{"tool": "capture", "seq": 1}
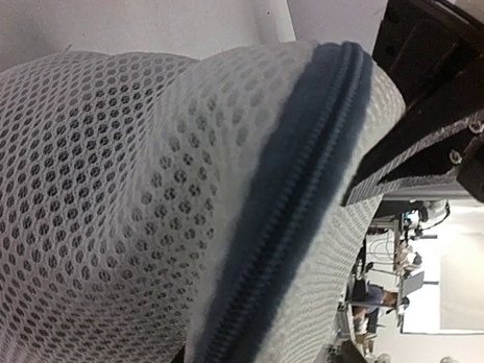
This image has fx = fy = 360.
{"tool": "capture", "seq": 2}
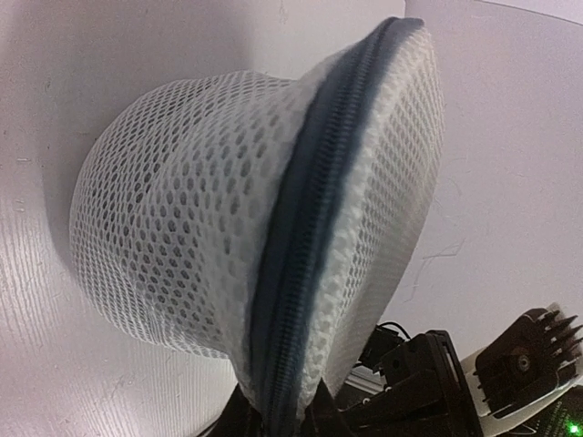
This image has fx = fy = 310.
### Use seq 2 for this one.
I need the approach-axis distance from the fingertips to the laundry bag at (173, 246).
Approximately 0.7 centimetres

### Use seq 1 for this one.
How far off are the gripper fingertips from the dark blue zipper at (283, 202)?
Approximately 5.6 centimetres

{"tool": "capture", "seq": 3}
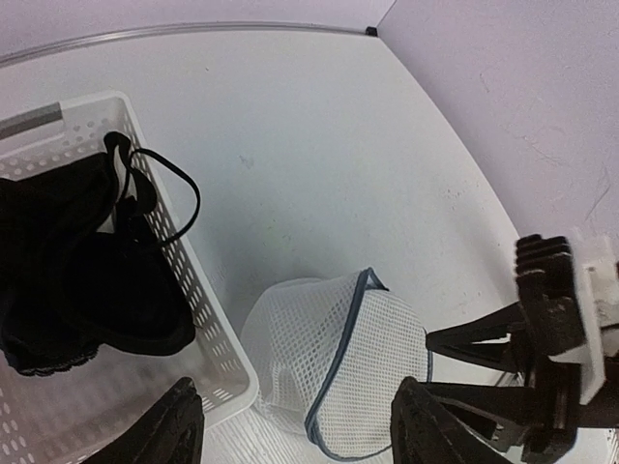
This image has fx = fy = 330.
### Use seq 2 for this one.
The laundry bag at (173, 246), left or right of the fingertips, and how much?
2.9 centimetres to the left

